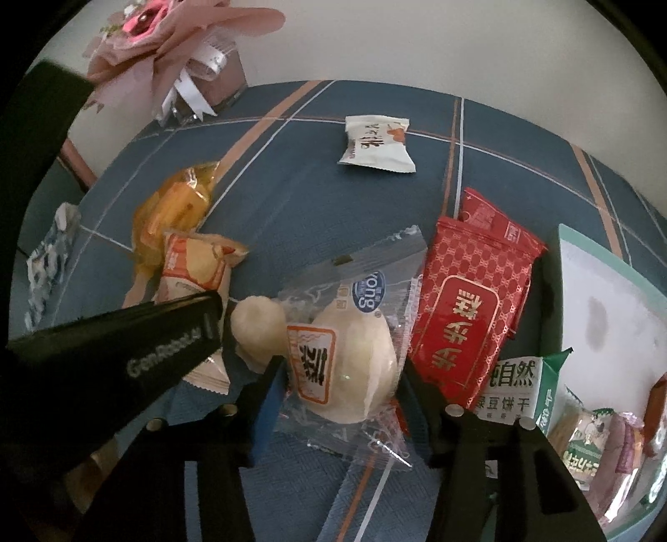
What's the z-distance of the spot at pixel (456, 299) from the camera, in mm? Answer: 117mm or so.
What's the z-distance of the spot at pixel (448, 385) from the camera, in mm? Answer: 111mm or so.
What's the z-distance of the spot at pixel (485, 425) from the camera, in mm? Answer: 65mm or so.
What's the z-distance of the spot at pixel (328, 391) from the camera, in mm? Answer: 92mm or so.
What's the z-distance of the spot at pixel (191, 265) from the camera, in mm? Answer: 129mm or so.
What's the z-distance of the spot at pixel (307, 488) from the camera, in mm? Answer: 111mm or so.
